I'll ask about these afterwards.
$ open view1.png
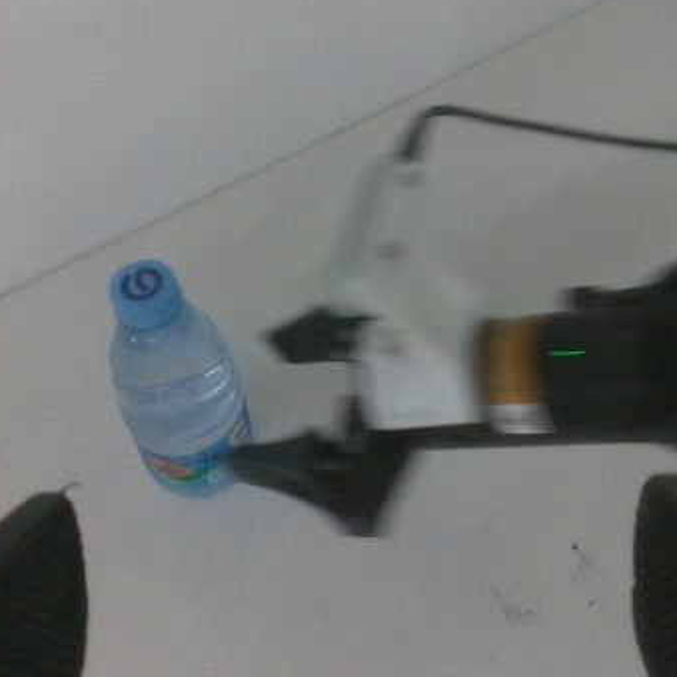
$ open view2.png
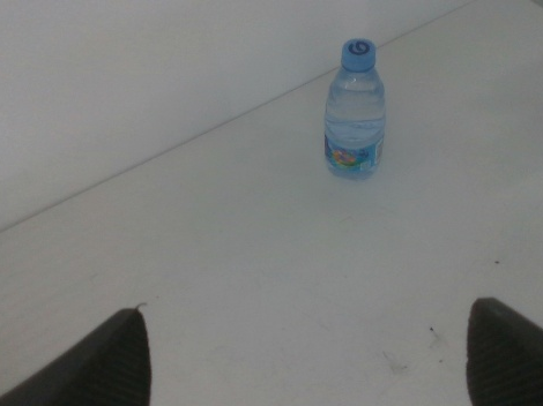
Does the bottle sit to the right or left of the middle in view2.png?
right

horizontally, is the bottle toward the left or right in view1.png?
left

